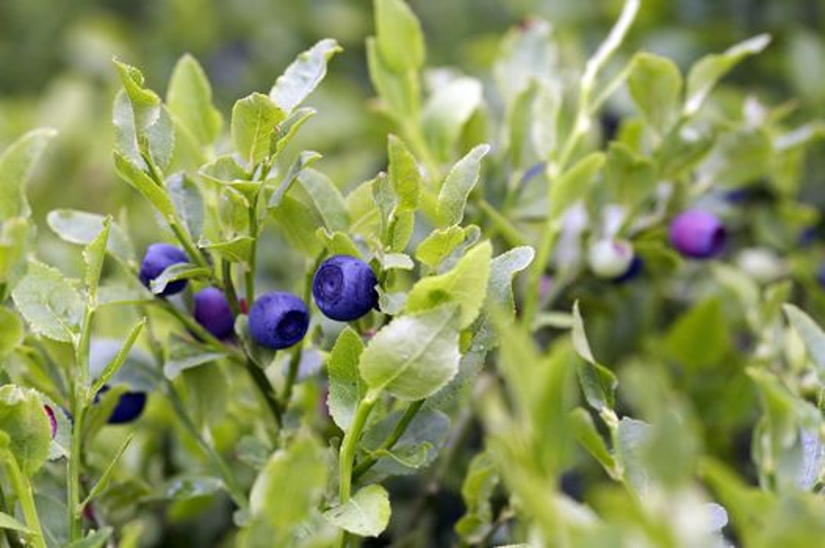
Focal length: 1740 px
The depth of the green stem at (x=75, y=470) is 20.8 cm.
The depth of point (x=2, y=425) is 20.0 cm.
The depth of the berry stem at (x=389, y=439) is 21.0 cm.
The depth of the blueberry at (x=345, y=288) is 20.8 cm.
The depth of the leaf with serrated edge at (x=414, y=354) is 19.5 cm.
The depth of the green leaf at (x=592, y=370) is 21.7 cm.
